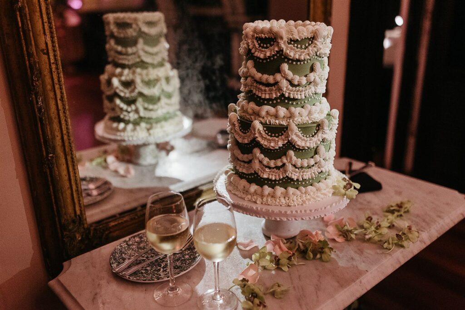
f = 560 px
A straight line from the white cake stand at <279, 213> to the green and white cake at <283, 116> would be 19.5 cm long.
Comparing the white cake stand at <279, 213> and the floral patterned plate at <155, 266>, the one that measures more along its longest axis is the white cake stand.
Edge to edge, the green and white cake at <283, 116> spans 21.7 cm.
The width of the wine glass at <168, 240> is 6.8 cm.
